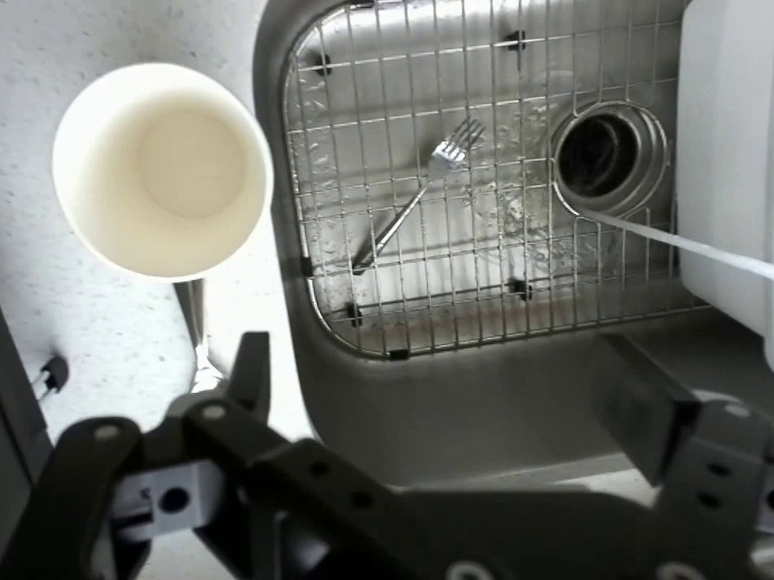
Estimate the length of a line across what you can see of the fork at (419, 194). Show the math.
Actual size ≈ 18.9 cm
Endpoints: (360, 274), (476, 120)
Size in the image = sqrt((476 - 360)^2 + (274 - 120)^2) = 193 px
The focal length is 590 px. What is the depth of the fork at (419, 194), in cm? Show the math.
Depth = focal length * actual size / size in the image = 590 * 18.9 / 193 = 57.8 cm
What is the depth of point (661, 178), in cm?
62.5
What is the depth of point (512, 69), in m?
0.579
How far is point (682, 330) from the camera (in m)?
0.647
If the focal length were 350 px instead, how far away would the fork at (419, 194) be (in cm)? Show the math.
Depth = focal length * actual size / size in the image = 350 * 18.9 / 193 = 34.3 cm
